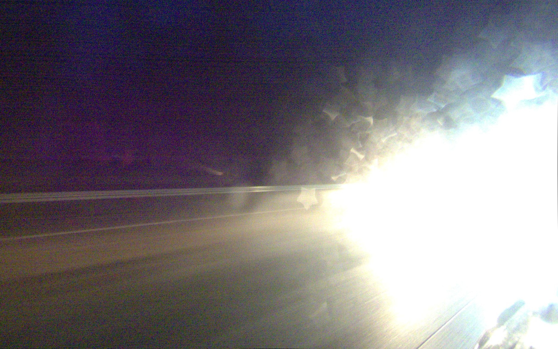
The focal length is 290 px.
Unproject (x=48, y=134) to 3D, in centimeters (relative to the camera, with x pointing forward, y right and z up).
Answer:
(1750, -1375, 216)

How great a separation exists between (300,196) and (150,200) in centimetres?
841

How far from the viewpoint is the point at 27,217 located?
9.33 m

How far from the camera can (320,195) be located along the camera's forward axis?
62.3 ft

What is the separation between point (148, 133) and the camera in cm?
2740

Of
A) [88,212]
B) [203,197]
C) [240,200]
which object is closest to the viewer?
[88,212]

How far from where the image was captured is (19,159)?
2685 cm

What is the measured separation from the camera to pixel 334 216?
10028mm

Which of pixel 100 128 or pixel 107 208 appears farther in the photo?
pixel 100 128

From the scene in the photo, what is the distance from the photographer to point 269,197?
16520 mm

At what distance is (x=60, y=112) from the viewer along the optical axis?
17.7 m

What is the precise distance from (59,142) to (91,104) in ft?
24.8

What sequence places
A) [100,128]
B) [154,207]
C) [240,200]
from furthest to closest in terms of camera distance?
1. [100,128]
2. [240,200]
3. [154,207]

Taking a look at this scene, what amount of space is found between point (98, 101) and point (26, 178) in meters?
13.4

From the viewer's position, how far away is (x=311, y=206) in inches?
514

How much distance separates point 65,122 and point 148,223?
45.6 feet

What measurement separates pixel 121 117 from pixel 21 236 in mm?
22587

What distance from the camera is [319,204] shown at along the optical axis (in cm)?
1367

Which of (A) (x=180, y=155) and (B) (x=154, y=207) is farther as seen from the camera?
(A) (x=180, y=155)

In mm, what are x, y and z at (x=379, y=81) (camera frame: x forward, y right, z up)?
(1112, 404, 333)

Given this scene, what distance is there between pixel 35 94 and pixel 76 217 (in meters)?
16.9

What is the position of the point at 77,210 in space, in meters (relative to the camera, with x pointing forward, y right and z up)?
(10.58, -7.24, -1.37)

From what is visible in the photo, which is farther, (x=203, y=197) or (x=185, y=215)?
(x=203, y=197)
